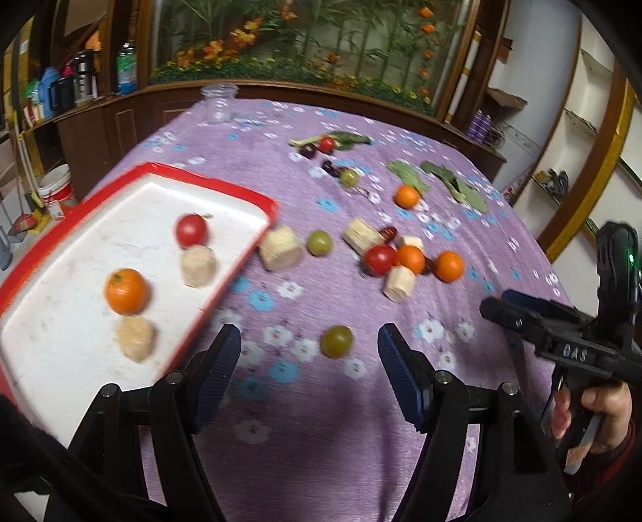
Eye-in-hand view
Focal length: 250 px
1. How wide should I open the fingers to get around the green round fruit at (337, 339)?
2.3 cm.
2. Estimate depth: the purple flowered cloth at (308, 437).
13.0 cm.
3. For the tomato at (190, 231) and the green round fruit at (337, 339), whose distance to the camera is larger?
The tomato.
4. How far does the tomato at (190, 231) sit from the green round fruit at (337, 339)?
14.6 cm.
